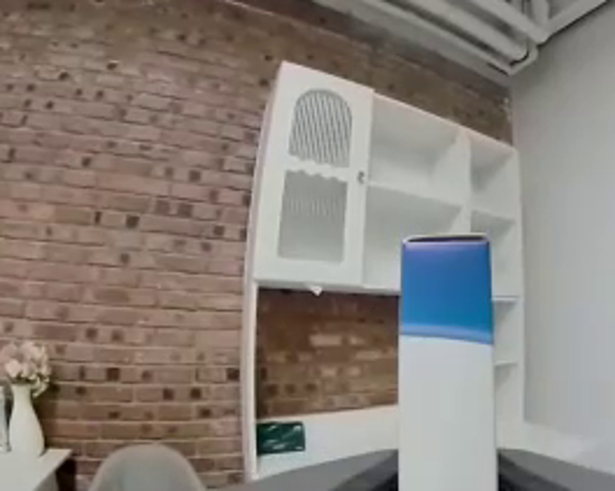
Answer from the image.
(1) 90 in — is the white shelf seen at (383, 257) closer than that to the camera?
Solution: yes
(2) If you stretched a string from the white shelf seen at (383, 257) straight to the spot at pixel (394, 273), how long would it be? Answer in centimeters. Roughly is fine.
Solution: Roughly 8 cm in a straight line.
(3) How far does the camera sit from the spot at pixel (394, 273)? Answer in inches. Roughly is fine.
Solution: Looks like 53 in.
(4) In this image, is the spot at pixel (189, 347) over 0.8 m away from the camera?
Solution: yes
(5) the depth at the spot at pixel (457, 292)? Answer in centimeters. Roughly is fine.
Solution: Looks like 8 cm.
